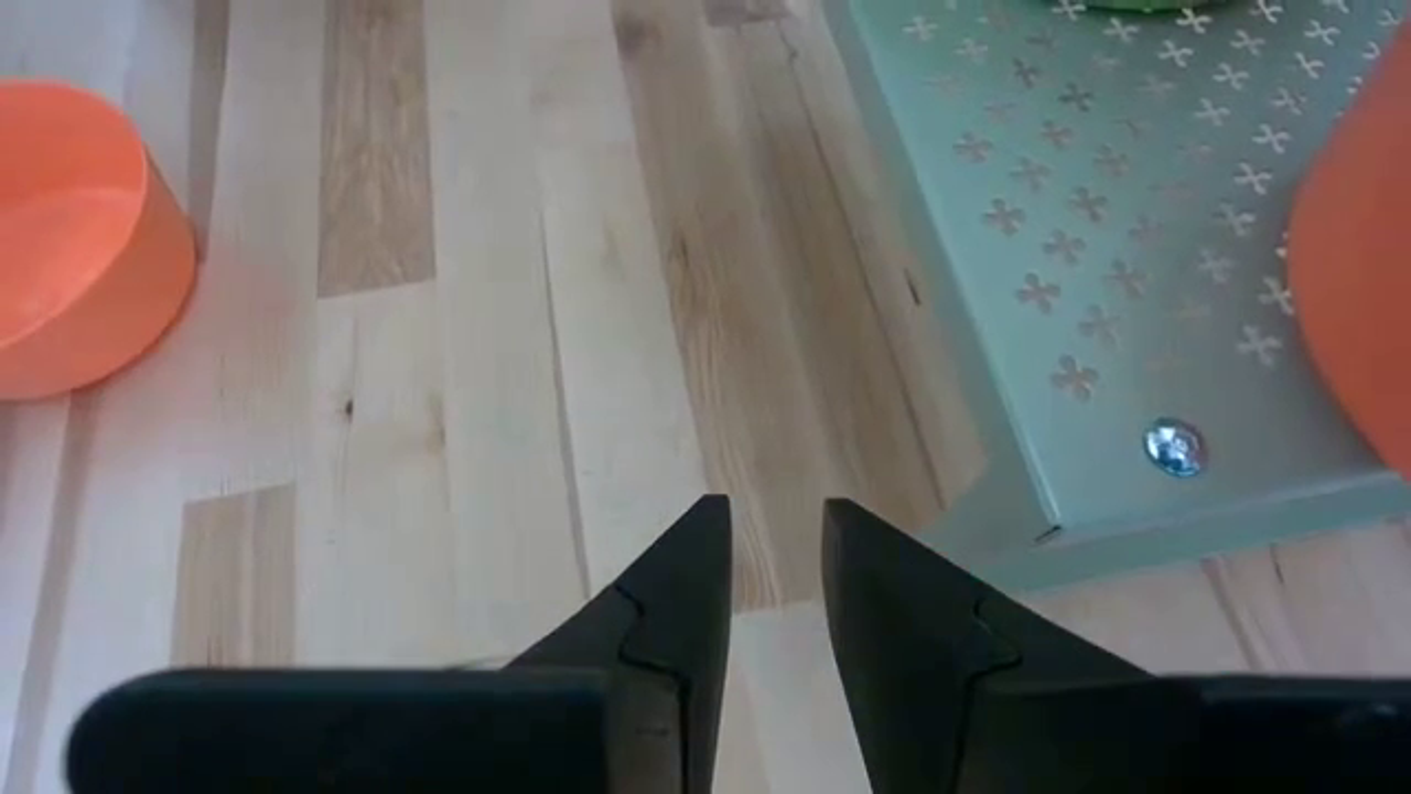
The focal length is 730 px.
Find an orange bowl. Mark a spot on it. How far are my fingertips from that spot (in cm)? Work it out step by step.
Where the fingertips would meet: at (776, 528), depth ≈ 10.9 cm
Orange bowl: at (95, 230), depth ≈ 28.2 cm
Ahead = object depth - fingertip depth = 28.2 - 10.9 = 17.3 cm
Right of the fingertips ≈ -25.2 cm
Down from the fingertips ≈ -8.8 cm
Straight-line distance = √(ahead² + right² + down²) = √(17.3² + (-25.2)² + (-8.8)²) = 31.8 cm
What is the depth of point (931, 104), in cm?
13.3
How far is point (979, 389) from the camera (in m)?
0.12
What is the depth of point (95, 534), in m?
0.24
